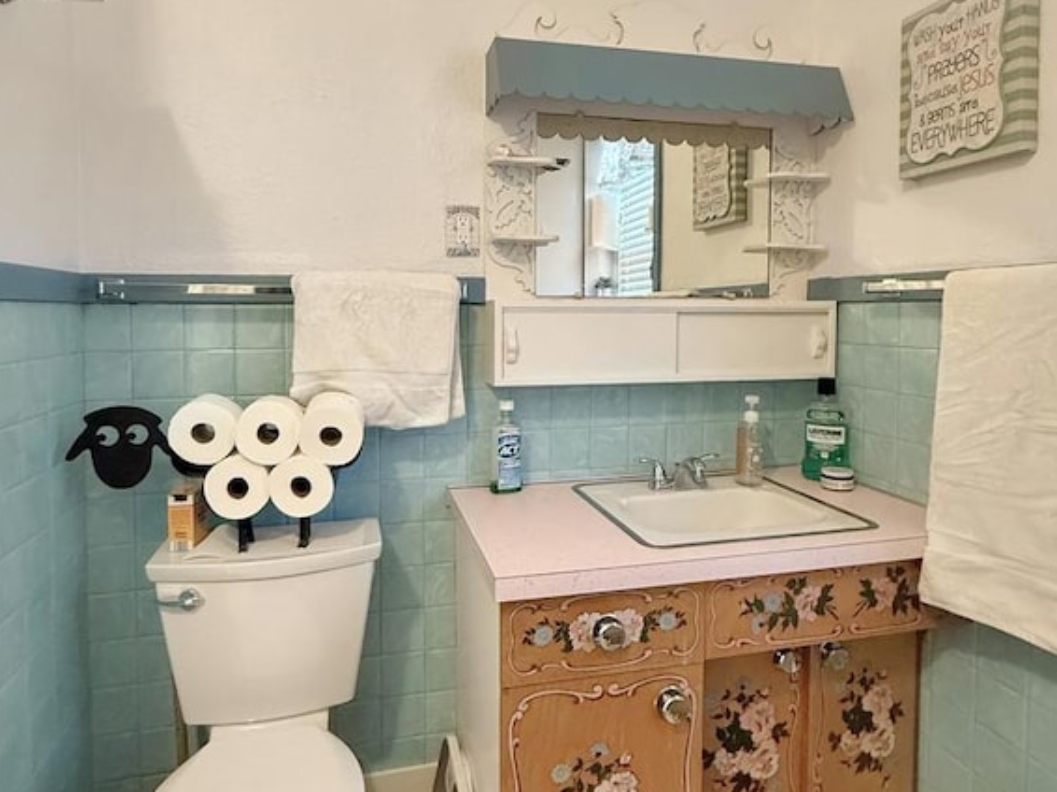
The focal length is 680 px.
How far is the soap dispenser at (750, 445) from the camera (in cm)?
174.3
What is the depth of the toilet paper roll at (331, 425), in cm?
137.8
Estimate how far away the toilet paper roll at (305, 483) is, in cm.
135.2
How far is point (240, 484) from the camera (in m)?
1.332
